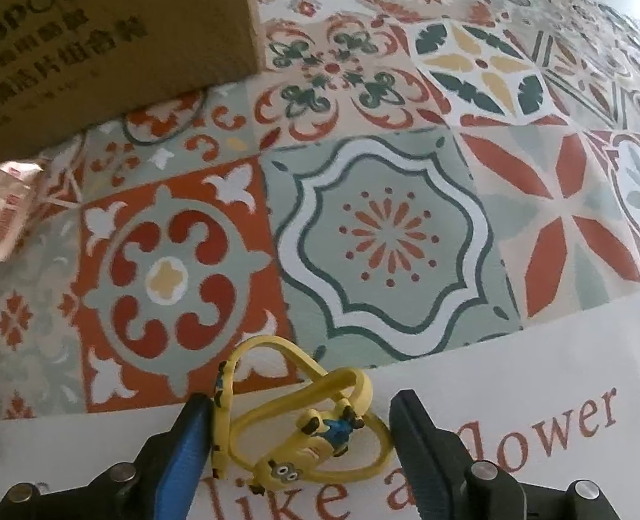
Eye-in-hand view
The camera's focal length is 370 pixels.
Check whether the distance from the camera to the point at column 445, row 182 exceeds 96 millimeters. (yes/no)
=> Yes
How far does the point at column 222, row 185 lie from the point of view of this shot?
=> 156 millimeters
how far away is the point at column 72, row 367 from the camera in this shot
=> 130 millimeters
Ranking the point at column 299, row 216 and the point at column 169, row 454 by distance from the camera, which comes out farther?
=> The point at column 299, row 216
From the viewpoint of this shot, is the point at column 270, row 98 under 100 millimeters away? (yes/no)
=> No
Less than 86 millimeters from the camera: is that where the point at column 426, row 129 is? (yes/no)
=> No
Distance from the point at column 426, row 129 to the point at column 445, row 182?
=> 30 millimeters
